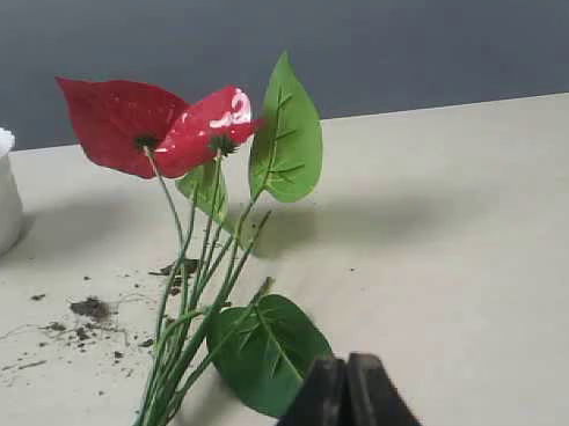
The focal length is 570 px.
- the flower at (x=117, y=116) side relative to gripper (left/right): left
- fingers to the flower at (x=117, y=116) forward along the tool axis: 34.6 centimetres
